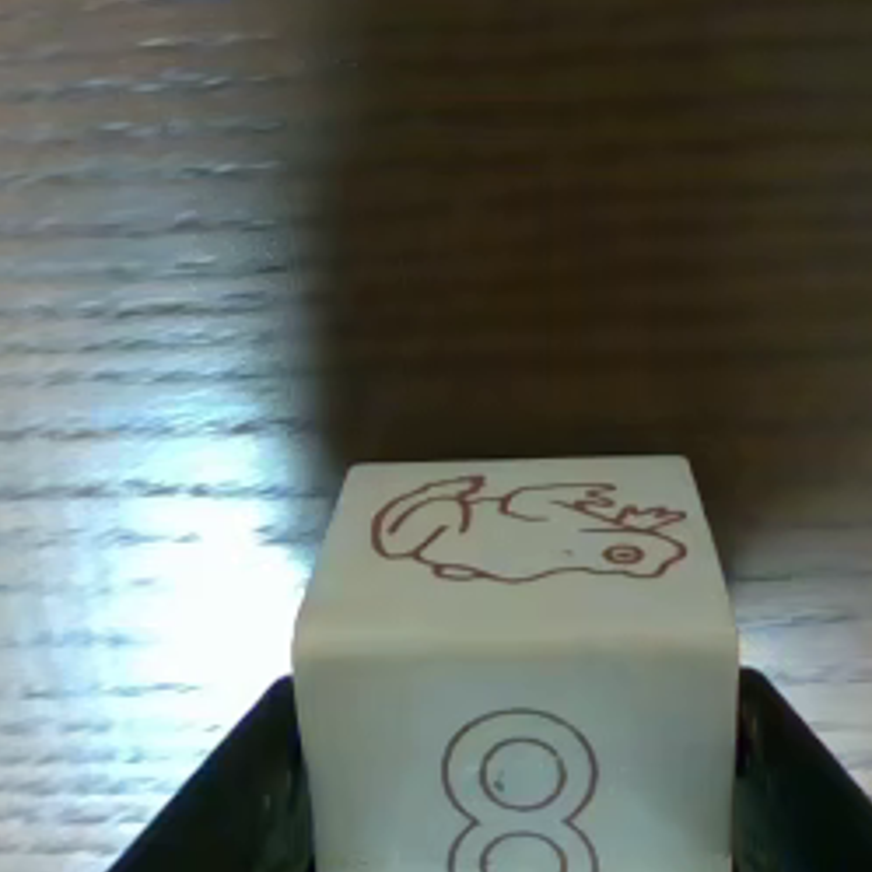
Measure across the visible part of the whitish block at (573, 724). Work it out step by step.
Actual span: about 2.9 cm
Edges: (302, 724), (733, 724)
Span in the image = 733 - 302 = 431 px
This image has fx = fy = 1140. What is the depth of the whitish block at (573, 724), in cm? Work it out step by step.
Distance from the camera = focal length * actual span / span in the image = 1140 * 2.9 / 431 = 7.7 cm
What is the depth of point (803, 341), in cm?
10.1
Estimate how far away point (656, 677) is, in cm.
7.5
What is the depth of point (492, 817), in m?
0.077
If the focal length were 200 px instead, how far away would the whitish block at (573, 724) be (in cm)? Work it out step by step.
Distance from the camera = focal length * actual span / span in the image = 200 * 2.9 / 431 = 1.3 cm
